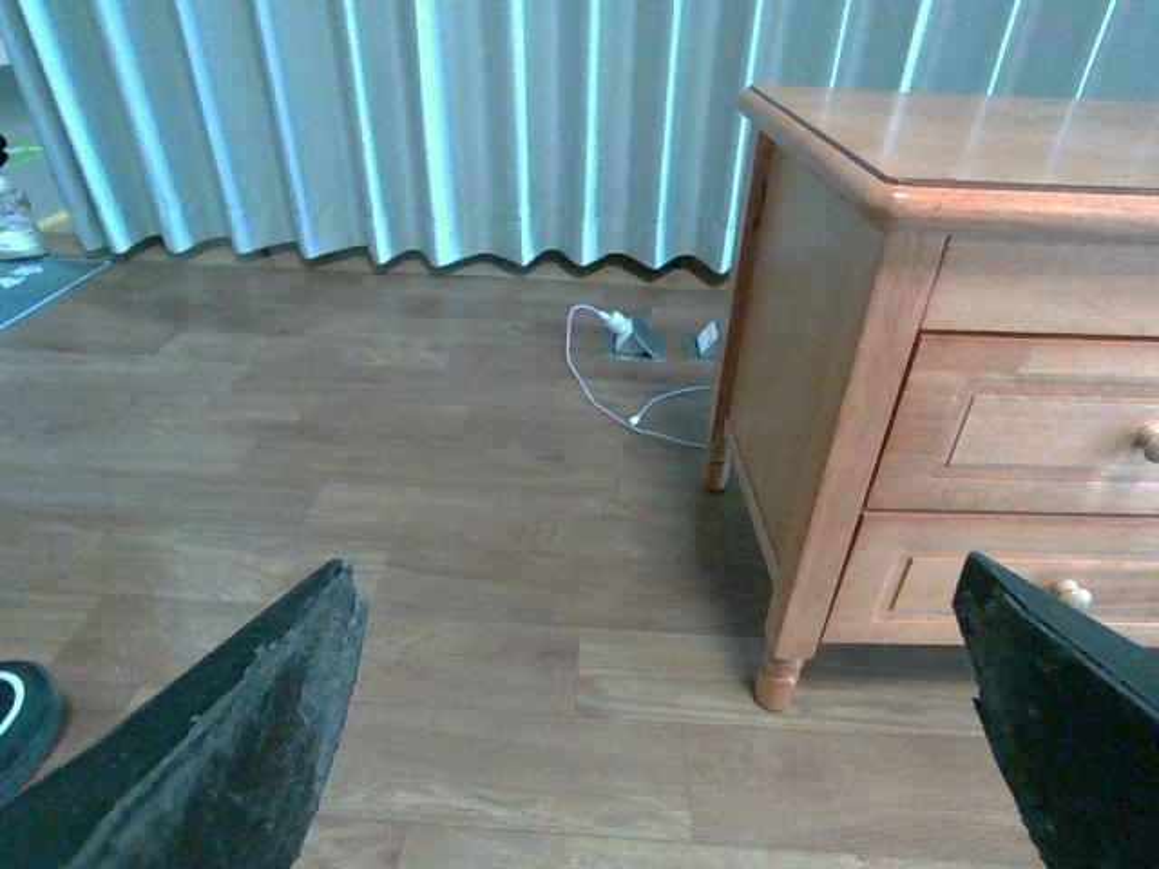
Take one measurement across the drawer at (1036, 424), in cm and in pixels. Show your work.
Actual span ≈ 17.8 cm
Edge pixels: (893, 422), (1145, 427)
Apparent span = sqrt((1145 - 893)^2 + (427 - 422)^2) = 252 px
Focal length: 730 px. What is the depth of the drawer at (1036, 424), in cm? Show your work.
Distance = focal length * actual span / apparent span = 730 * 17.8 / 252 = 51.6 cm
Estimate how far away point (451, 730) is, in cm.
69.6
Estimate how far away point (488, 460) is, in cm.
107.6
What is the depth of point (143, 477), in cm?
102.5
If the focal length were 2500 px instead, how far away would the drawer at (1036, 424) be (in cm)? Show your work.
Distance = focal length * actual span / apparent span = 2500 * 17.8 / 252 = 176.6 cm
